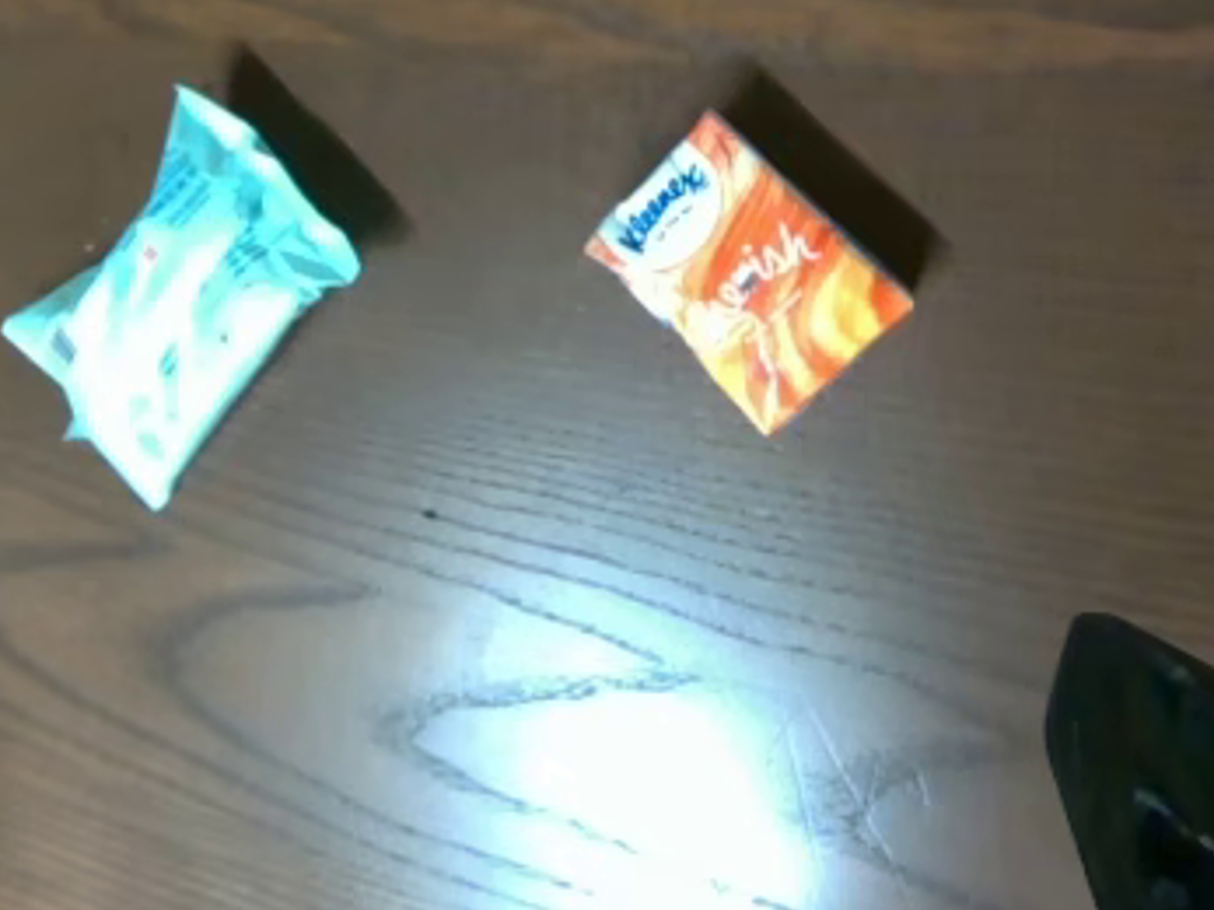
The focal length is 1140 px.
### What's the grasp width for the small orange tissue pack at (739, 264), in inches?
1.8 in

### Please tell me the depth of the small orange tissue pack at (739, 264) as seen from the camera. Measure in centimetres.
29.4 cm

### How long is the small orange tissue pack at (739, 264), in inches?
2.7 in

